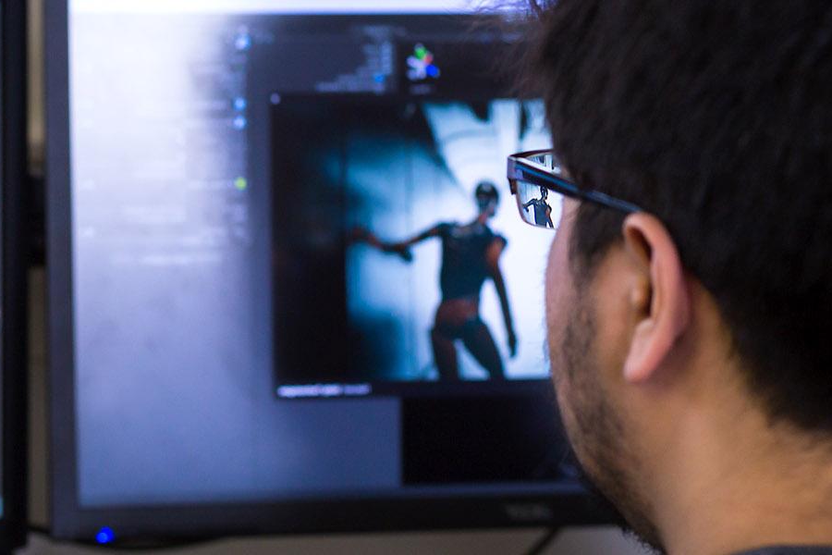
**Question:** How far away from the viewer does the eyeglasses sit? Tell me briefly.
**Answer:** About 86.2 centimeters from the camera.

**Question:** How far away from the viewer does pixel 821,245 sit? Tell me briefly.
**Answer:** About 77.4 centimeters from the camera.

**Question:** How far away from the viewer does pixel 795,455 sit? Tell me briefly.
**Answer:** About 80.5 centimeters from the camera.

